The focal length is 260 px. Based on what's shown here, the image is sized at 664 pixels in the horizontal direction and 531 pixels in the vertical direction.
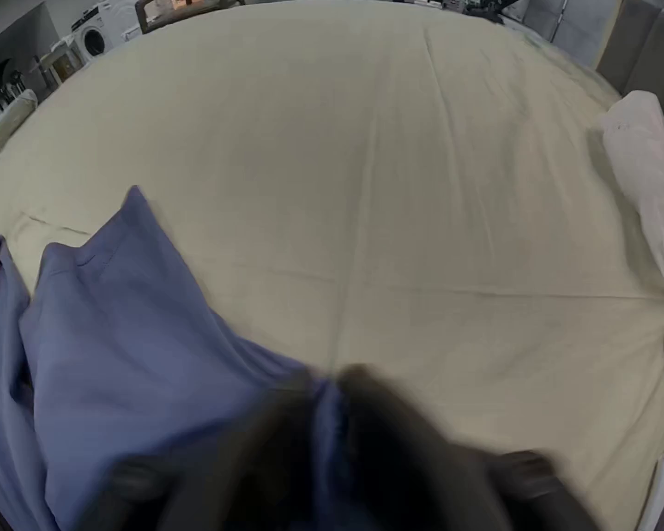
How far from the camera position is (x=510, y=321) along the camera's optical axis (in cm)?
11.3

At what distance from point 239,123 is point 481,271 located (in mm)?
199

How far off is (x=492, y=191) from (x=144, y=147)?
0.280 m

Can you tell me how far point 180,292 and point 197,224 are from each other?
0.062 m

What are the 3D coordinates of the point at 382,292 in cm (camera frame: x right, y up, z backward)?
(2.4, -1.3, -12.2)

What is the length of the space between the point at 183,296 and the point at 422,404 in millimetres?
166

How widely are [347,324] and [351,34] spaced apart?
0.377 metres

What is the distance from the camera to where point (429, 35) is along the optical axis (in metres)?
0.280

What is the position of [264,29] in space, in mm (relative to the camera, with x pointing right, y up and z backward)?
(-111, 380, -302)

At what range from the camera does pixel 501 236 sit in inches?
5.24

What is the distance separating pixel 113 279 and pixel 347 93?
26.1 cm

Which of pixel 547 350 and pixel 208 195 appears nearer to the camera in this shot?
pixel 547 350

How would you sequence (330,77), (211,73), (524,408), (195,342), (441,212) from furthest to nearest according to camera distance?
1. (211,73)
2. (330,77)
3. (195,342)
4. (441,212)
5. (524,408)

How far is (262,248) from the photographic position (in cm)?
13.3

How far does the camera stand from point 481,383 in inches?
4.03

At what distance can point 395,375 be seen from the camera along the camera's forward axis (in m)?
0.107

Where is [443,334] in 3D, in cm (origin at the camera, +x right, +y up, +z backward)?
(5.2, -3.3, -11.3)

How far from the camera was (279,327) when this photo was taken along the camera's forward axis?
0.117m

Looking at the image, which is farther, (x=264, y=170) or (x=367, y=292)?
(x=264, y=170)

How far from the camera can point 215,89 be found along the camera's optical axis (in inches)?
8.28

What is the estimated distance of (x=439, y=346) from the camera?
0.364 feet

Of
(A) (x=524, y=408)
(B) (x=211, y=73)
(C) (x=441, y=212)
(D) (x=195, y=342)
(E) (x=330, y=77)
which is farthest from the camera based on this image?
(B) (x=211, y=73)

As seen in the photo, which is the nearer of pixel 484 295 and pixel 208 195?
pixel 484 295
